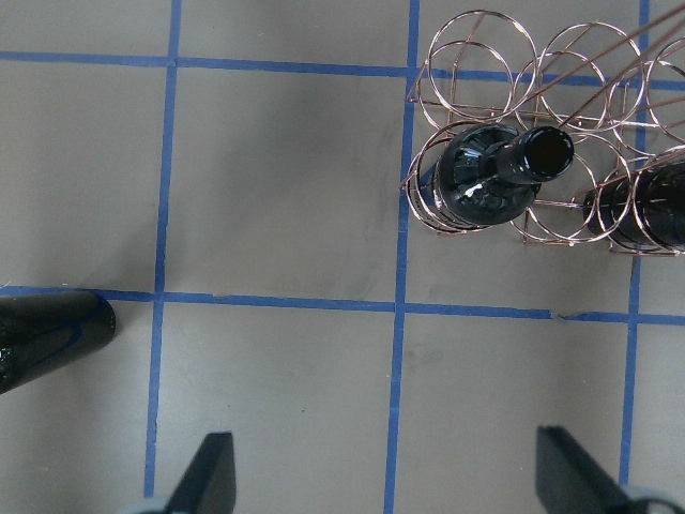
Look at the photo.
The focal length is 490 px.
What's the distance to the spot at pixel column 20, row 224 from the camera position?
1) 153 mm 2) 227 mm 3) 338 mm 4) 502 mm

4

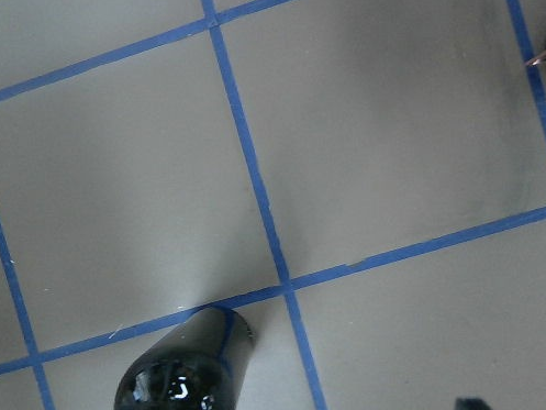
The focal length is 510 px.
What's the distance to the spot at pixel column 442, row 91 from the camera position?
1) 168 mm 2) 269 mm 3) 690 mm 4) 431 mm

4

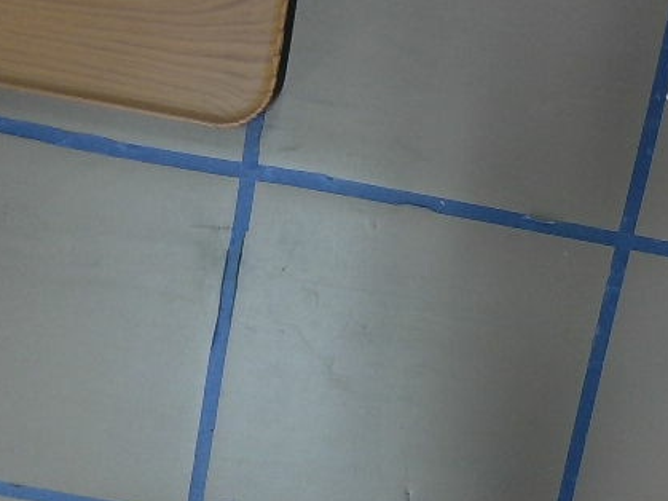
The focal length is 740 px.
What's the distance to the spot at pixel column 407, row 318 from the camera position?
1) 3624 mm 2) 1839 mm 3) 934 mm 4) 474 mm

4

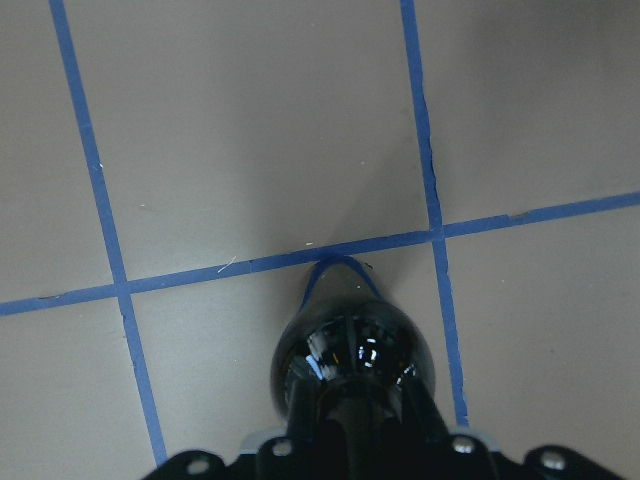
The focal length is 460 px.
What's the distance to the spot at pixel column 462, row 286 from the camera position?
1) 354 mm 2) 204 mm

1

